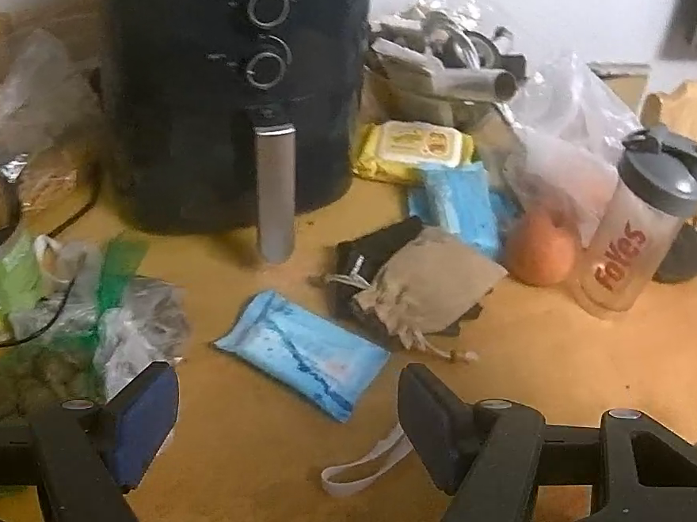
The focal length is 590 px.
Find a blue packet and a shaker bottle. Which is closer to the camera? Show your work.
Blue packet: pixel (295, 347), depth: about 45.7 cm
Shaker bottle: pixel (665, 168), depth: about 40.9 cm
Comparison: 40.9 < 45.7
Closer: shaker bottle
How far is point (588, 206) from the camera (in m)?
0.532
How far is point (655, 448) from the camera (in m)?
0.076
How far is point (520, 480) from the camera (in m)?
0.073
